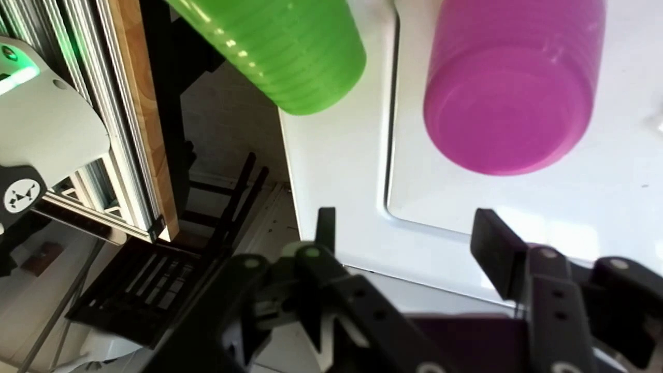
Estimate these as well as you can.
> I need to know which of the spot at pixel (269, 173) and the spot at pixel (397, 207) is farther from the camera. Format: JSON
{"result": "spot at pixel (269, 173)"}
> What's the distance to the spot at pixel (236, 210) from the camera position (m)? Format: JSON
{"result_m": 1.72}
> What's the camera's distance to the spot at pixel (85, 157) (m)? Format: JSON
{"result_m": 0.46}
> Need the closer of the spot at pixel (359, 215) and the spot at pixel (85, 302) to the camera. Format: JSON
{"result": "spot at pixel (359, 215)"}
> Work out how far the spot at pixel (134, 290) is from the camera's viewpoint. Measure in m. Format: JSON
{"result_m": 1.41}
